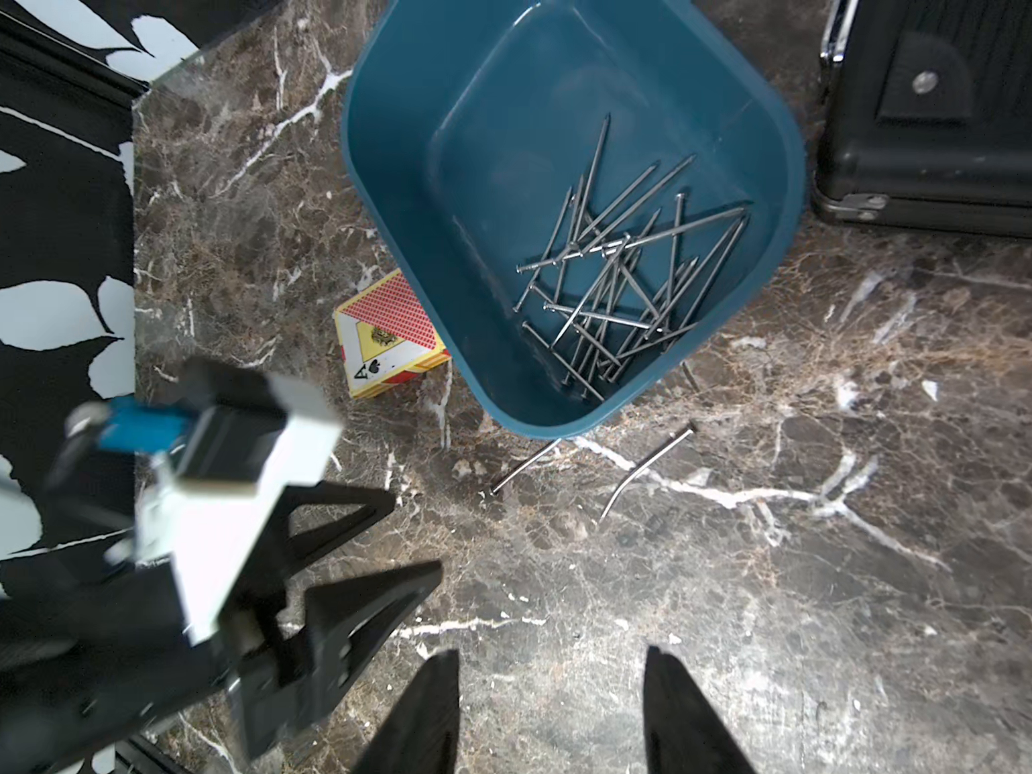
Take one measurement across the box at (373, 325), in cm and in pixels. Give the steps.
Real size ≈ 7.2 cm
Opposite edges: (357, 295), (404, 381)
Apparent size = √((404 - 357)² + (381 - 295)²) = 98 px
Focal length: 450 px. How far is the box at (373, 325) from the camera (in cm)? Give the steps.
Depth = focal length × real size / apparent size = 450 × 7.2 / 98 = 33.1 cm
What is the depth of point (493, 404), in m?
0.22
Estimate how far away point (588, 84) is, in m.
0.26
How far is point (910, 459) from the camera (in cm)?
19.5
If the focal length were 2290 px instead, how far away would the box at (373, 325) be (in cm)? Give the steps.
Depth = focal length × real size / apparent size = 2290 × 7.2 / 98 = 168.2 cm
